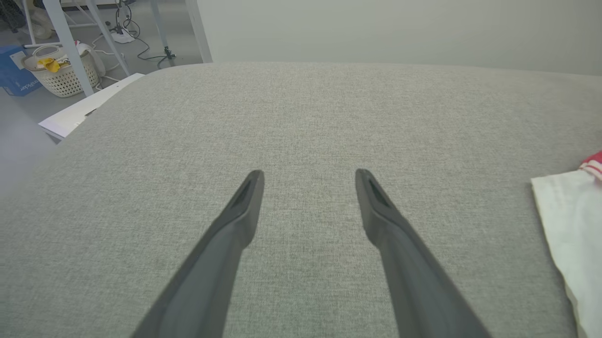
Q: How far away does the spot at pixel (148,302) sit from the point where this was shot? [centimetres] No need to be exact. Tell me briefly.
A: Depth: 13 cm.
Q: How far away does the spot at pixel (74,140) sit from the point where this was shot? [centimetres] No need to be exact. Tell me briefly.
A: Depth: 24 cm.
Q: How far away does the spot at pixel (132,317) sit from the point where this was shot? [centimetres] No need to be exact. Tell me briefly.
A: Depth: 12 cm.
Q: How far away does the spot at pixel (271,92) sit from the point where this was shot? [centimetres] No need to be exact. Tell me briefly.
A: Depth: 28 cm.
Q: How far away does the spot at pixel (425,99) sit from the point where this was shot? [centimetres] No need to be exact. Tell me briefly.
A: Depth: 26 cm.
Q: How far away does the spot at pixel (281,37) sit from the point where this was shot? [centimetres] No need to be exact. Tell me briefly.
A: Depth: 54 cm.
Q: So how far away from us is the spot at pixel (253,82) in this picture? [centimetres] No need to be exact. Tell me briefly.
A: Around 30 cm.
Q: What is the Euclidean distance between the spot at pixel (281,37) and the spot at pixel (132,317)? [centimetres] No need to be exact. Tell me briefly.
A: ~57 cm
